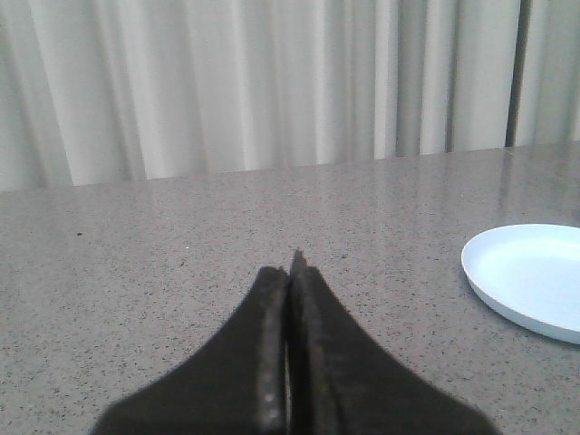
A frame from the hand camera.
Is the spot at pixel [497, 102] less than 110 centimeters away from where the picture was taken? (Y/N) Y
depth from camera for the spot at pixel [463, 298]
Give it in cm. Use a full sentence. Seen from the camera, the spot at pixel [463, 298] lies at a depth of 40.9 centimeters.
From where this photo was taken, how far away is the spot at pixel [112, 86]? Give it in cm. Use a full sentence. Along the camera's viewing axis, the spot at pixel [112, 86] is 74.2 centimeters out.
Give me the range from the camera to the spot at pixel [300, 372]. Give it in cm. Use a full sentence. The camera depth at the spot at pixel [300, 372] is 8.8 centimeters.
